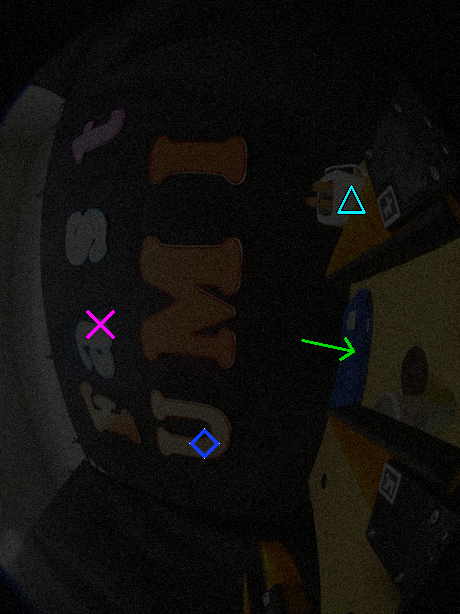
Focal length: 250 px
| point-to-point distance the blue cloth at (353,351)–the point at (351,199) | 35.5 centimetres |
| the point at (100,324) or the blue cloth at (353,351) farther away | the point at (100,324) |
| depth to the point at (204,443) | 72.1 centimetres |
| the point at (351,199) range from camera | 37.1 centimetres |
